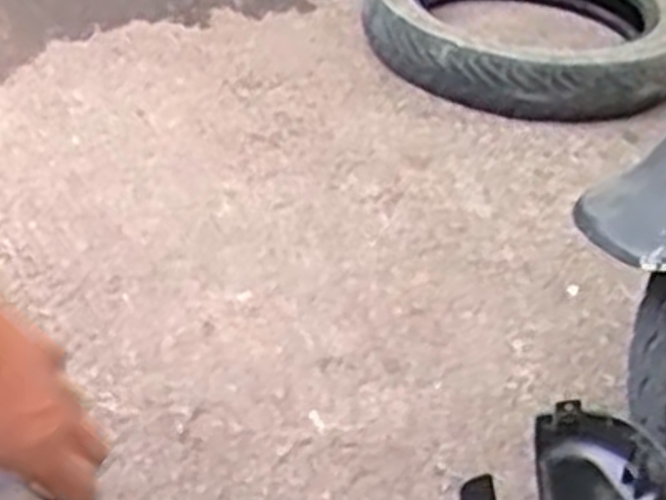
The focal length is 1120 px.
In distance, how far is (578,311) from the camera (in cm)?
87.8

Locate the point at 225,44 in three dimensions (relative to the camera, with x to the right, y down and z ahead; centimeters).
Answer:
(-11.4, -21.7, 119.1)

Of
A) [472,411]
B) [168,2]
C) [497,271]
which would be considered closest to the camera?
[472,411]

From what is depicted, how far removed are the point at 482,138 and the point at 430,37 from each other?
11.3 cm

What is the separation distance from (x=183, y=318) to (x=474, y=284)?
23.4cm

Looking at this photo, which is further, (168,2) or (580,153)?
(168,2)

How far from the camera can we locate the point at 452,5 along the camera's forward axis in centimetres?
135.3

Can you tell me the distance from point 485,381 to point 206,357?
0.666ft

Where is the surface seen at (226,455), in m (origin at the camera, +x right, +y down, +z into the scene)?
(-0.069, 0.134, 0.719)

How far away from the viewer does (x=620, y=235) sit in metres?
0.555

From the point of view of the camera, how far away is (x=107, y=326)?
813 millimetres

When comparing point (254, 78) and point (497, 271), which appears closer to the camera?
point (497, 271)

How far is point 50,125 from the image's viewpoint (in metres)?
1.033

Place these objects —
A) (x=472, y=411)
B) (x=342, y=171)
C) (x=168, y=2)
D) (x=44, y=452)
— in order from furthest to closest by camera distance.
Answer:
(x=168, y=2), (x=342, y=171), (x=472, y=411), (x=44, y=452)

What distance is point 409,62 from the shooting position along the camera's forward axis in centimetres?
114.0

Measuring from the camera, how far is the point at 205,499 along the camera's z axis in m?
0.683

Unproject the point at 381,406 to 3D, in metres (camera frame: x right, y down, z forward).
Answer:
(0.034, 0.109, 0.775)

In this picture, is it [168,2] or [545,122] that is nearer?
[545,122]

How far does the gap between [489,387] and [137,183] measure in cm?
36.4

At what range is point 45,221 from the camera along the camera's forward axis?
2.983ft

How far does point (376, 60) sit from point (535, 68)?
0.189m

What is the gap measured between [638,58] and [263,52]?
380 millimetres

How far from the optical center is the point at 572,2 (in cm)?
129.9
